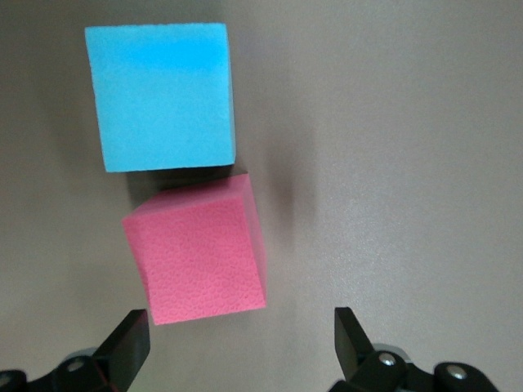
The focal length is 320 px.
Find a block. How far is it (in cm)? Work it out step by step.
Pixel: (162, 86)
Edge pixels: (156, 25), (165, 168)
Size in pixels = √((165 − 156)² + (168 − 25)²) = 143 px
Physical size ≈ 6.0 cm
Distance = focal length × physical size / size in pixels = 320 × 6.0 / 143 = 13.4 cm
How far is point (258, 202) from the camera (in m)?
0.208
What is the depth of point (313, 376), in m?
0.235
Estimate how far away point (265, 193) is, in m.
0.207
